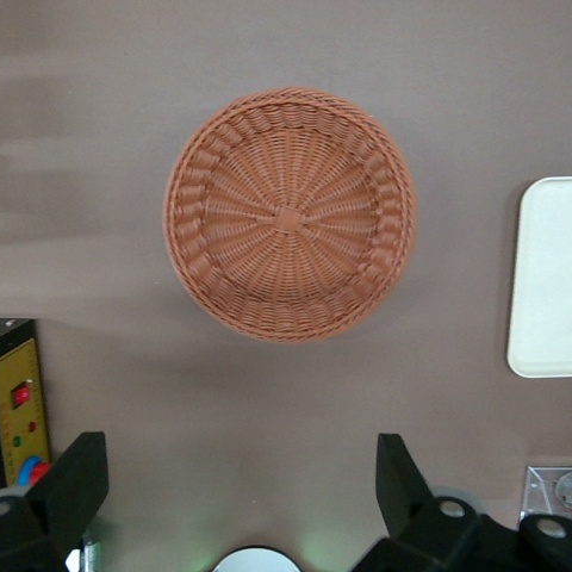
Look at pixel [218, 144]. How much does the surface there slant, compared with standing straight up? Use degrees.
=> 34
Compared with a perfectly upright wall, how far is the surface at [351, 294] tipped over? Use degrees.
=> 41
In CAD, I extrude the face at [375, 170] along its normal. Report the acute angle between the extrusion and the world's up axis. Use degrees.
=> 57
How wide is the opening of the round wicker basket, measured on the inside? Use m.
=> 0.273
